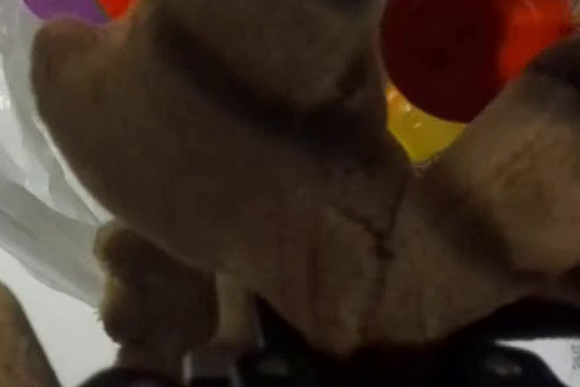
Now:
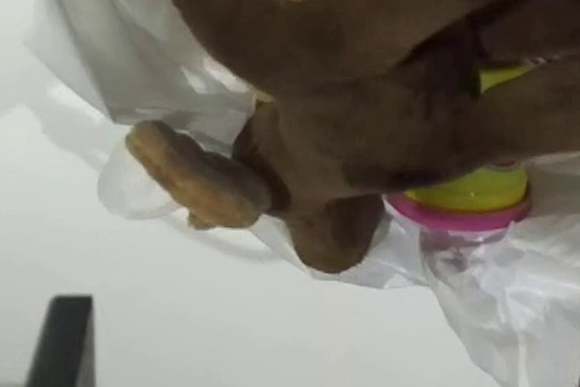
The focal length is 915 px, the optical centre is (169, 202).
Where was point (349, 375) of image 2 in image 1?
out of view
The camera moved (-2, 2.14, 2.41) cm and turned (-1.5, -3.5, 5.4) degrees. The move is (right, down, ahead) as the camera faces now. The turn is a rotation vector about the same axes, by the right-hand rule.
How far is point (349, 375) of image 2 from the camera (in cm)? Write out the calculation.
Same point in image 1: out of view, so can't triangulate
Estimated depth ≈ 45.5 cm
